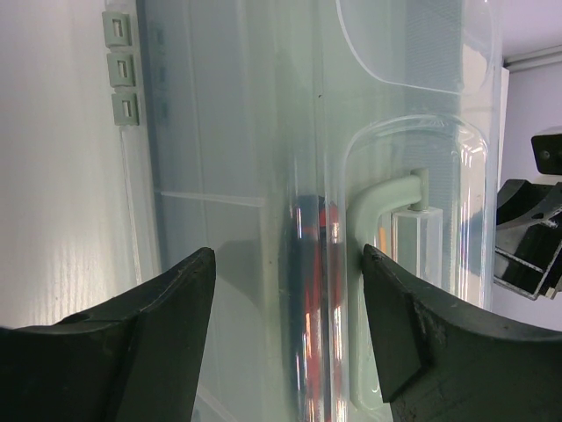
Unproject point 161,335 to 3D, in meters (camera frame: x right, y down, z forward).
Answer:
(-0.032, 0.031, 0.087)

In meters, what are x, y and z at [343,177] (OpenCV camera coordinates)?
(0.023, -0.014, 0.136)

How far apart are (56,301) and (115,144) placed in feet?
0.418

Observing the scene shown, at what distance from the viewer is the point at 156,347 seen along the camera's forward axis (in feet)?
0.277

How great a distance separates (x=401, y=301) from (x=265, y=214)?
0.055m

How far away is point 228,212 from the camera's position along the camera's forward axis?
139 mm

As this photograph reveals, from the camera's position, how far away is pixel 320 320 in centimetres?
13.2

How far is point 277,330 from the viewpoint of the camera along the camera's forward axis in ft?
0.427

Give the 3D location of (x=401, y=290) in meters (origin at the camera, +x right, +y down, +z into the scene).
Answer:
(0.032, 0.022, 0.095)

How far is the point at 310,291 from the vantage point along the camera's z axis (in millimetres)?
129

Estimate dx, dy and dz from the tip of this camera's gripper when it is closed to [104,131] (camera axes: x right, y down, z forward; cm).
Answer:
(-14.0, -8.1, 11.3)

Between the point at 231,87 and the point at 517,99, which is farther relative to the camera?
the point at 517,99

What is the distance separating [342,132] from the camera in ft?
0.440

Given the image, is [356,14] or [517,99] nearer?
[356,14]

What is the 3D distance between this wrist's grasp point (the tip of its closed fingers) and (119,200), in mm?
185

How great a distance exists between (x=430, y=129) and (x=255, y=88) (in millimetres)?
92

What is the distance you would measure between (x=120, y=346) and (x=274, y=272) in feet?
0.219

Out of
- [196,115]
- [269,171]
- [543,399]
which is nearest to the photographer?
[543,399]

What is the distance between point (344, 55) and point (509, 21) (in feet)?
1.900

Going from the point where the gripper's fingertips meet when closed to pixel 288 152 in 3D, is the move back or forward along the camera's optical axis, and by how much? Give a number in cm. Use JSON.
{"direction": "back", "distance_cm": 2.8}

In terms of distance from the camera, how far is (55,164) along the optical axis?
0.246m

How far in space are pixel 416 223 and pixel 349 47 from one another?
0.254ft

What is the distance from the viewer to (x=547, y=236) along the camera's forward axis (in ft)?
0.896

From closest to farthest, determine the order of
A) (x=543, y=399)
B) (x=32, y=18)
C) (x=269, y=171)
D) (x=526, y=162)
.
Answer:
(x=543, y=399) < (x=269, y=171) < (x=32, y=18) < (x=526, y=162)

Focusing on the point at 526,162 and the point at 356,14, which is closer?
the point at 356,14

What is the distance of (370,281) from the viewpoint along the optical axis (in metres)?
0.130

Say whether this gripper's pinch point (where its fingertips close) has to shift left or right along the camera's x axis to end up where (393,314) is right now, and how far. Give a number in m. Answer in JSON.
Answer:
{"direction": "right", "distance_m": 0.031}
